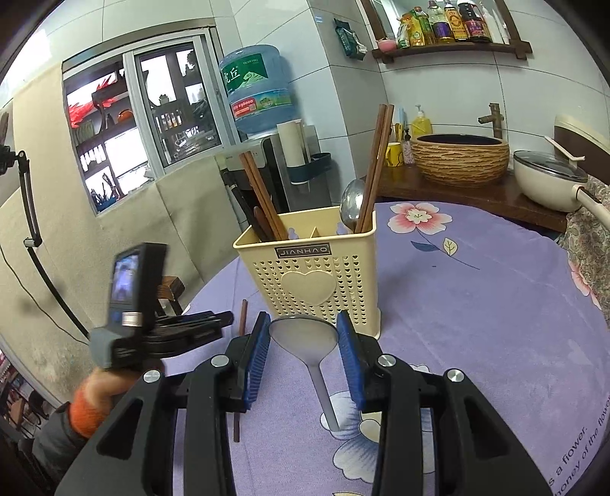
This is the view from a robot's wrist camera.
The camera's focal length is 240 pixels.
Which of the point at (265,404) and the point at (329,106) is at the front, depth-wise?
point at (265,404)
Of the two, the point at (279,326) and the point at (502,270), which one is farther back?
point at (502,270)
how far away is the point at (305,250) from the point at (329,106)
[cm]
81.3
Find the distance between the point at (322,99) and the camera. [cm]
76.9
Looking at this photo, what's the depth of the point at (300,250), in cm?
21.3
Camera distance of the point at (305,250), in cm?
21.1
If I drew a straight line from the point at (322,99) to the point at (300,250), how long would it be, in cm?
83.4
